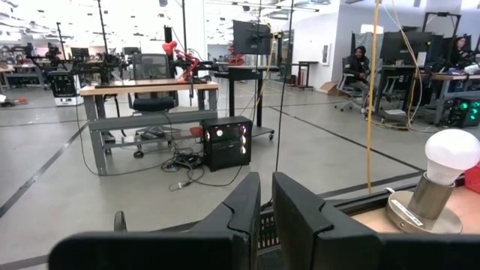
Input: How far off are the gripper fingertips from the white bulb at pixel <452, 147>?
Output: approximately 334 mm
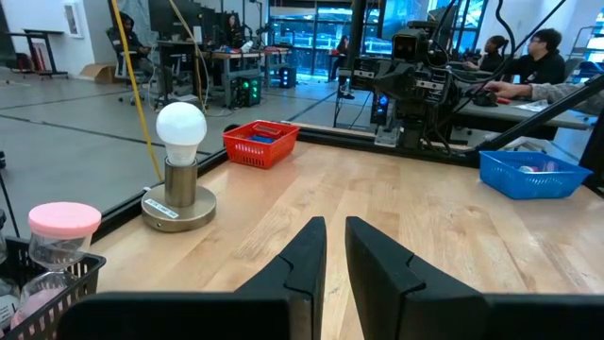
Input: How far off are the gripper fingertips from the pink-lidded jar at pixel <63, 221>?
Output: approximately 214 mm
